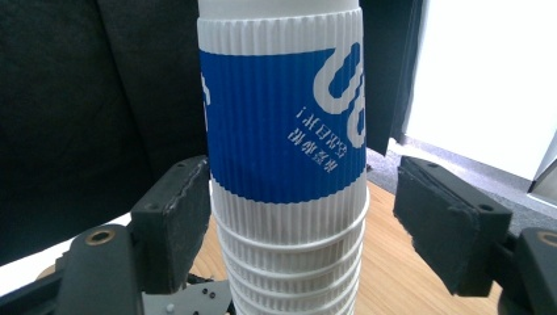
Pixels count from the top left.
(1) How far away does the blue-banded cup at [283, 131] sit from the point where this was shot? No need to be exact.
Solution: Somewhere near 10 cm.
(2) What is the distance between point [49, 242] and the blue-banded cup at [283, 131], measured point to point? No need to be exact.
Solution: Just about 140 cm.
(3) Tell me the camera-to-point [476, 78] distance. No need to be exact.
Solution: Close to 143 cm.
